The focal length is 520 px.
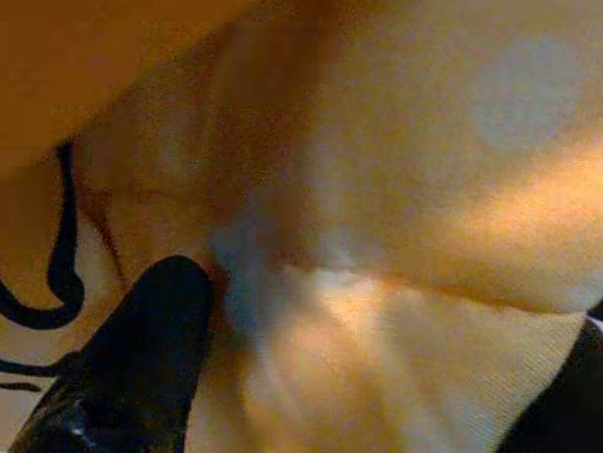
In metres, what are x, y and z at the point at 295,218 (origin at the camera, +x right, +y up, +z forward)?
(-0.001, 0.001, 0.076)

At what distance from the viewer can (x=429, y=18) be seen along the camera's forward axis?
5.6 centimetres

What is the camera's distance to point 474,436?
64 mm

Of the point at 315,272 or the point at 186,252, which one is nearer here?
the point at 315,272

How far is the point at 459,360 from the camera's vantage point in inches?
2.46

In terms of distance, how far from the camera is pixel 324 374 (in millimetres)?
74

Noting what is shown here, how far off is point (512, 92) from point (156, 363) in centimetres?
5.6

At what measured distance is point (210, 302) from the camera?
0.09 metres

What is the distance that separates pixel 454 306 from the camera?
6.3cm

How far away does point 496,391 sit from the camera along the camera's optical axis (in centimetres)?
6.1

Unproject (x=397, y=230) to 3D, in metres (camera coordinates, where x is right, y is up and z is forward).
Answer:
(0.012, -0.001, 0.063)

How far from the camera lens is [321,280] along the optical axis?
74 mm

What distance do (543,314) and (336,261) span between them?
26 mm

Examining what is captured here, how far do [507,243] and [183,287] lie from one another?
50 millimetres

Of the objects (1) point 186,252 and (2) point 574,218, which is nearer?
(2) point 574,218

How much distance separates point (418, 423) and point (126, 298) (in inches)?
1.91

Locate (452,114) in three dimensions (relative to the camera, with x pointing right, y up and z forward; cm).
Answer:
(1.6, 1.2, 5.7)

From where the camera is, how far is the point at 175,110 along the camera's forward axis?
0.315 feet

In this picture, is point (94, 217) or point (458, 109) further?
point (94, 217)

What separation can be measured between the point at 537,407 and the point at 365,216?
0.104 ft

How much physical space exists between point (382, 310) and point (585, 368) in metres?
0.03
